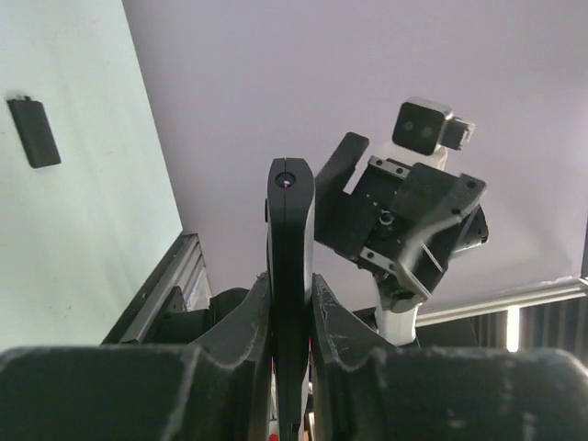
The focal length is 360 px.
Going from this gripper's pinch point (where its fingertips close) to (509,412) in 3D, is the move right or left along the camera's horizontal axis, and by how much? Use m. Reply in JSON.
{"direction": "right", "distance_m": 0.020}

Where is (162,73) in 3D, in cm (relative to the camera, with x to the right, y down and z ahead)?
(-25.5, -28.4, 67.4)

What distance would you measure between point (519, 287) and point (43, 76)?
3.321 feet

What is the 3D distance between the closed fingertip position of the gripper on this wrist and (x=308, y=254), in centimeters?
4.7

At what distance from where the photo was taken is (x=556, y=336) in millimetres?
2745

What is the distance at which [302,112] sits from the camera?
716 millimetres

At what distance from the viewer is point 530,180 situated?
79.2cm

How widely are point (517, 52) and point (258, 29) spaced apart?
50.8cm

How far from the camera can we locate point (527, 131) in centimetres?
75.4

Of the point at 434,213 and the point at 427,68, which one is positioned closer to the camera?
the point at 434,213

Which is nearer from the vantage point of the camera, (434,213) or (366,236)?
(434,213)

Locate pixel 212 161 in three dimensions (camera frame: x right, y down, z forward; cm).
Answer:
(-17.3, -12.8, 73.6)

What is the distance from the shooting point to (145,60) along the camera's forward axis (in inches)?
26.07

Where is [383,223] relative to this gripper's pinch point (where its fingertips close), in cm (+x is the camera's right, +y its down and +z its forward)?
(7.4, -1.8, 14.8)

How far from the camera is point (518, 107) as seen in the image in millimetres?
735

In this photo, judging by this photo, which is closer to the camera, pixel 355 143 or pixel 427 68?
pixel 355 143

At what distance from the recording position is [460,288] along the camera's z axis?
87.9cm

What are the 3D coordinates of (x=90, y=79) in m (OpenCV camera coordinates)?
(-0.251, -0.175, 0.432)

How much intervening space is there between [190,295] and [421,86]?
60.2cm

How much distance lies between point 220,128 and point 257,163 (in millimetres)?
100

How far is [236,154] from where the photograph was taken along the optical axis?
0.735m

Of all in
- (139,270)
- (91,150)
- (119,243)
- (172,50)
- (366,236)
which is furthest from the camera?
(172,50)

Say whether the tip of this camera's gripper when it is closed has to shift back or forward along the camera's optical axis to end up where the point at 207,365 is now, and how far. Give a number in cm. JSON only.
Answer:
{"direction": "back", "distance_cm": 10.9}

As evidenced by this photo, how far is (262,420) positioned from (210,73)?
70.4 centimetres

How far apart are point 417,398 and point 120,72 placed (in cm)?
61.1

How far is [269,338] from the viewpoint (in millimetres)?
97

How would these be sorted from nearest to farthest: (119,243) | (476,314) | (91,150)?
(91,150), (119,243), (476,314)
